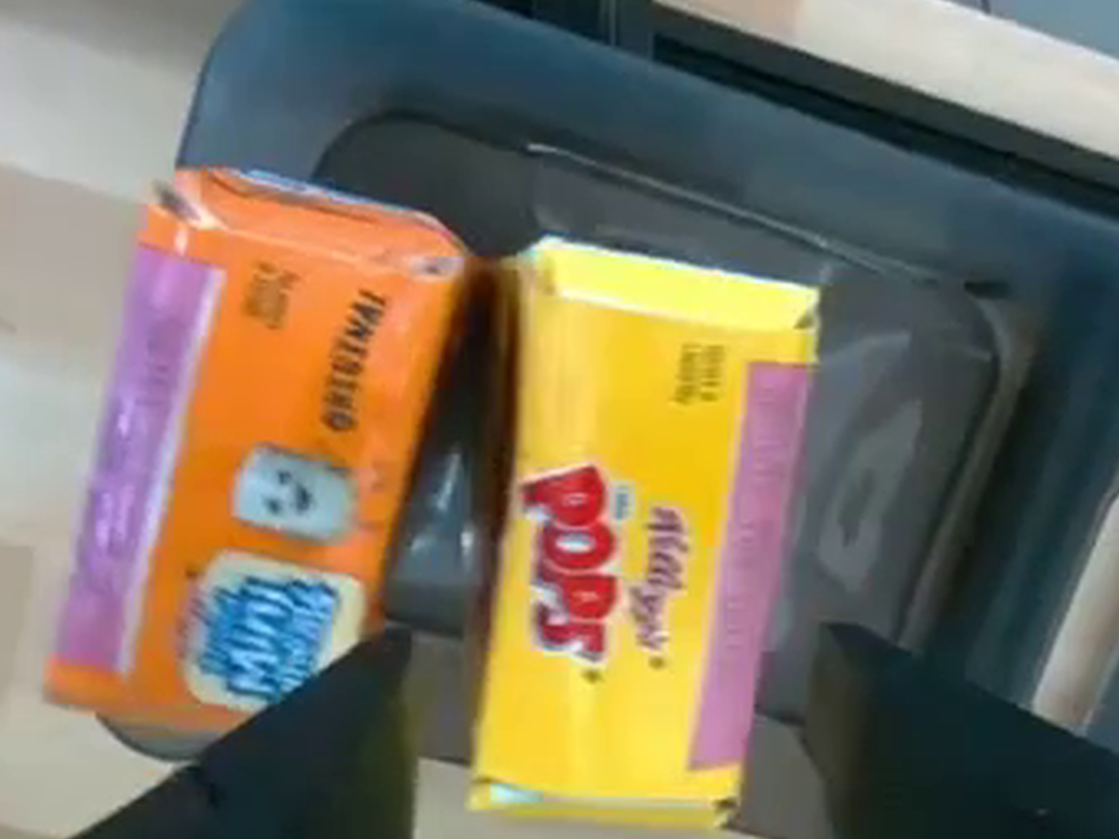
> width of the orange carton? Answer in centimetres.
4 centimetres
> At what distance from the camera does the grey bin appear? Answer in centimetres.
26 centimetres
> how big is the orange carton lengthwise
Answer in centimetres.
7 centimetres
